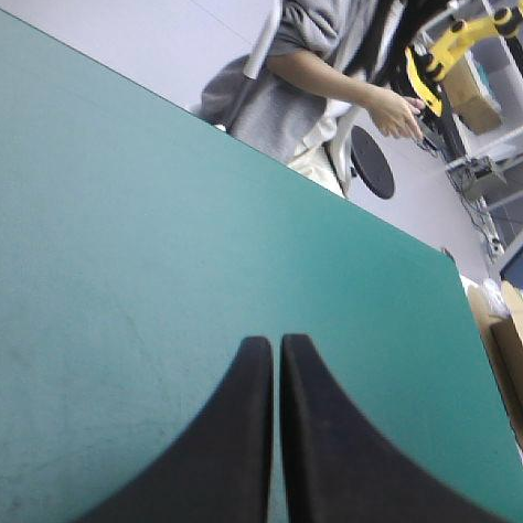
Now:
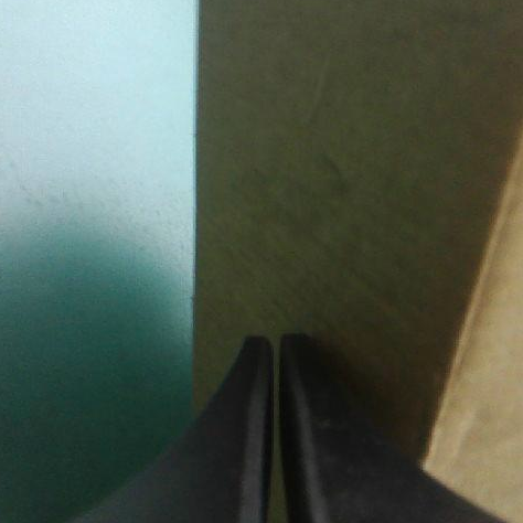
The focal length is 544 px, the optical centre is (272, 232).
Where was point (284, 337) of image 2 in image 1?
on the gripper
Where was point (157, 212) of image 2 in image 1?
hidden
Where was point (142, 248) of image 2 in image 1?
hidden
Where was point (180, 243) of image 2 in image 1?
hidden
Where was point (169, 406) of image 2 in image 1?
out of view
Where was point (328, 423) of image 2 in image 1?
on the gripper
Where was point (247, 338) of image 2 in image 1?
on the gripper
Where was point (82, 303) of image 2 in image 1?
hidden
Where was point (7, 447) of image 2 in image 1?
out of view
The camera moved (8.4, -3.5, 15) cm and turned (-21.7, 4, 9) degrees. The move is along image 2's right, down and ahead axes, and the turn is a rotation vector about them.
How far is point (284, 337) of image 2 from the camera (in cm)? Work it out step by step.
In image 1: it moves with the camera, so can't triangulate
Depth by eye ≈ 11.4 cm
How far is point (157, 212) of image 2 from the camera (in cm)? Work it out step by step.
In image 1: hidden, so can't triangulate
Depth by eye ≈ 41.7 cm
